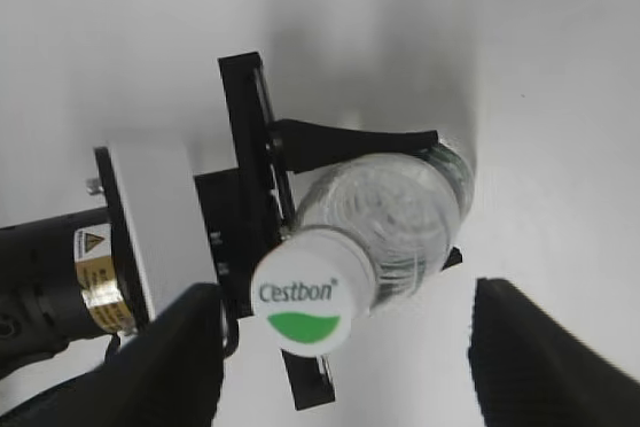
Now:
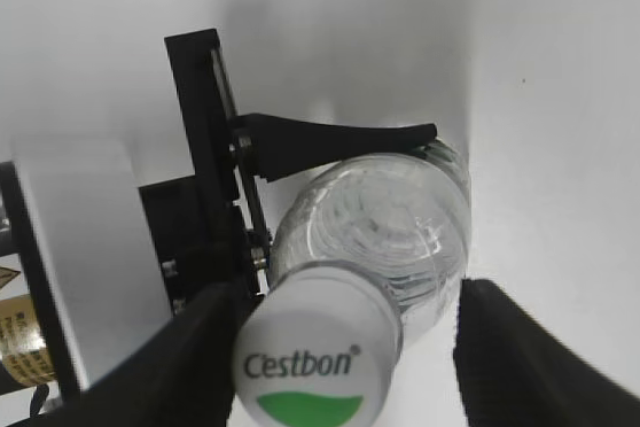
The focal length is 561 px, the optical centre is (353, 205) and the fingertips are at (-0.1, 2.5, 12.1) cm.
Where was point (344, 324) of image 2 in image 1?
[327, 264]
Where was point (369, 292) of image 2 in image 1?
[354, 249]
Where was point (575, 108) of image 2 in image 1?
[569, 118]
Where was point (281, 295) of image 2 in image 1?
[287, 245]
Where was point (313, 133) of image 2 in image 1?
[332, 136]
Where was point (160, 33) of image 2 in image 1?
[214, 51]
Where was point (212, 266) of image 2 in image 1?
[248, 240]
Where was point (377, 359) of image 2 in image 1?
[351, 291]
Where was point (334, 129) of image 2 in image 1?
[349, 133]
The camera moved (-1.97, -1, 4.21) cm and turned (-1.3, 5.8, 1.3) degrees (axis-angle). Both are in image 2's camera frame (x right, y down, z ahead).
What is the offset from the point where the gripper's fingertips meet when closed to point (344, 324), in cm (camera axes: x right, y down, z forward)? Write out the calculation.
In image 1: (327, 264)
Lens distortion: small
With the camera's turn undone = (327, 264) rotated by (1.3, -5.8, -1.3) degrees = (271, 253)
Disparity in x = 271 − 344 = -73 px
Pixels from centre = 271 − 353 = -82 px
Depth = (focal length × move right − pixels from centre × move ahead) / disparity = (561 × (-1.97) − (-82) × 4.21) / (-73) = (-1105.17 − (-345.22)) / (-73) = -759.95 / (-73) = 10.4 cm
Right of the camera = (x − centre x) × depth / focal length = (344 − 353) × 10.4 / 561 = -0.2 cm
Down from the camera = (y − centre y) × depth / focal length = (324 − 205) × 10.4 / 561 = 2.2 cm
From the fingertips = (right, down, depth) − fingertips = (-0.2, 2.2, 10.4) − (-0.1, 2.5, 12.1) = (-0.1, -0.3, -1.7) cm
Between the fingers? yes
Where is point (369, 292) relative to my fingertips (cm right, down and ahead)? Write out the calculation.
In image 1: (354, 249)
Lens distortion: small
With the camera's turn undone = (354, 249) rotated by (1.3, -5.8, -1.3) degrees = (298, 237)
Disparity in x = 298 − 369 = -71 px
Pixels from centre = 298 − 353 = -55 px
Depth = (focal length × move right − pixels from centre × move ahead) / disparity = (561 × (-1.97) − (-55) × 4.21) / (-71) = (-1105.17 − (-231.55)) / (-71) = -873.62 / (-71) = 12.3 cm
Right of the camera = (x − centre x) × depth / focal length = (369 − 353) × 12.3 / 561 = 0.4 cm
Down from the camera = (y − centre y) × depth / focal length = (292 − 205) × 12.3 / 561 = 1.9 cm
From the fingertips = (right, down, depth) − fingertips = (0.4, 1.9, 12.3) − (-0.1, 2.5, 12.1) = (0.5, -0.6, 0.2) cm
Between the fingers? maybe
